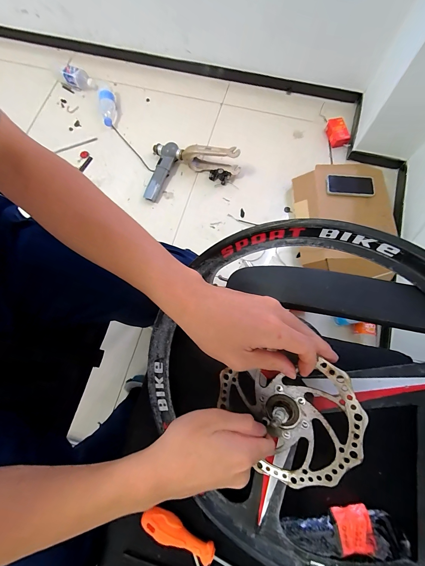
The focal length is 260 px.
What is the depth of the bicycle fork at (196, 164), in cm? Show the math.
Edges: (155, 168), (238, 173)
Actual span ≈ 32.3 cm
Span in pixels = √((238 − 155)² + (173 − 168)²) = 83 px
Distance = focal length × actual span / span in pixels = 260 × 32.3 / 83 = 101.2 cm
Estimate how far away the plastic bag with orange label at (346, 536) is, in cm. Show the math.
Edges: (281, 526), (404, 533)
Actual span ≈ 17.2 cm
Span in pixels = √((404 − 281)² + (533 − 526)²) = 123 px
Distance = focal length × actual span / span in pixels = 260 × 17.2 / 123 = 36.4 cm
